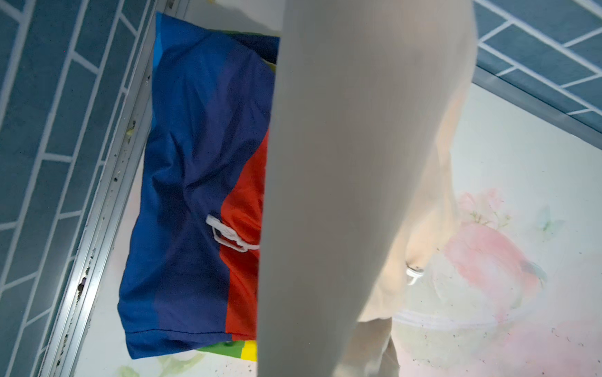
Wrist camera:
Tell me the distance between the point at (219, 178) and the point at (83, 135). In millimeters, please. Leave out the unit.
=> 160
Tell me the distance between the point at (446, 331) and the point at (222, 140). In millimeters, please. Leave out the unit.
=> 391
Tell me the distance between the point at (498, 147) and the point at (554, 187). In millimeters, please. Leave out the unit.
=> 107
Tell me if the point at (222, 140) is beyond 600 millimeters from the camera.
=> no
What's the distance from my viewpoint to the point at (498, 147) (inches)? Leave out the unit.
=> 13.5
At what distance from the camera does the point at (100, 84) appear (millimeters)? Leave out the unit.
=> 248
